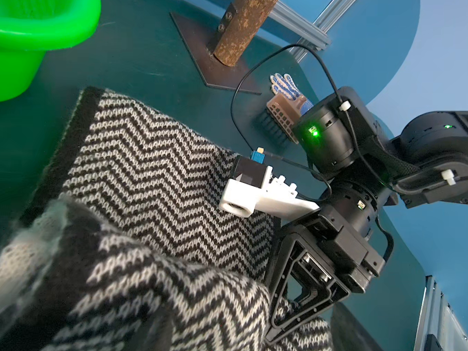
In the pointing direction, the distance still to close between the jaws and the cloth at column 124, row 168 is 11.1 cm.
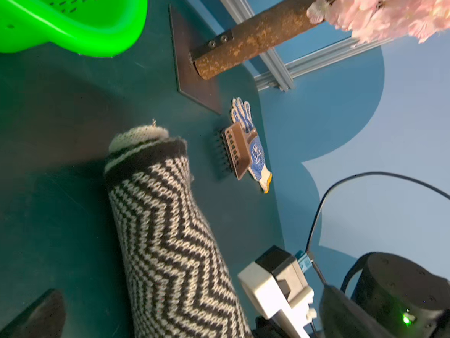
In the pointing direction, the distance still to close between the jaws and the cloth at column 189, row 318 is 4.0 cm.
